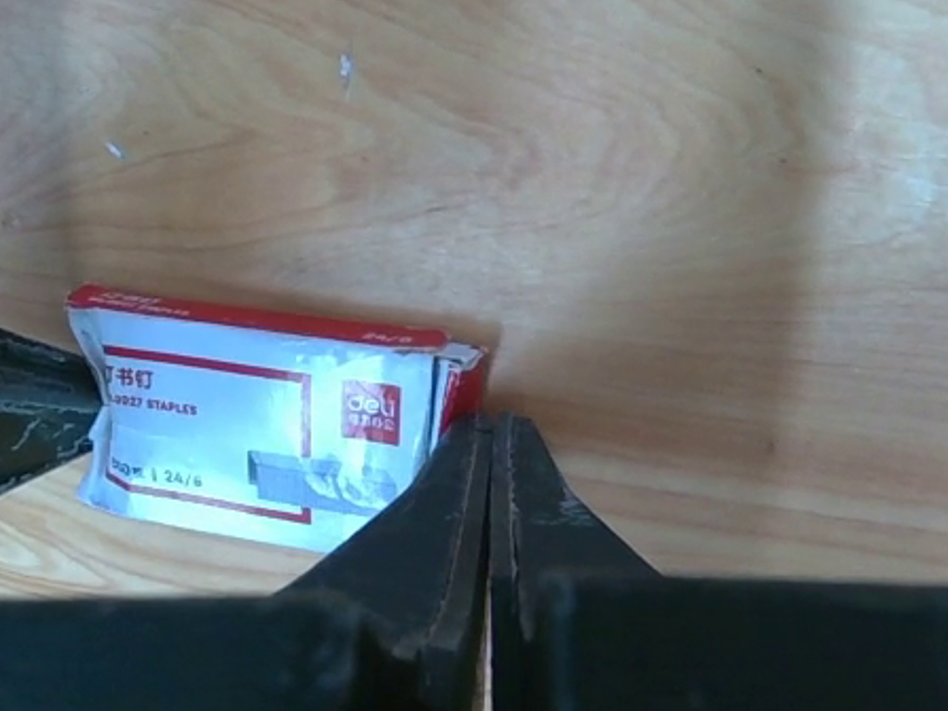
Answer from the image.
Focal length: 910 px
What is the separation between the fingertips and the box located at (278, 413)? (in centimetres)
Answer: Estimated at 3 centimetres.
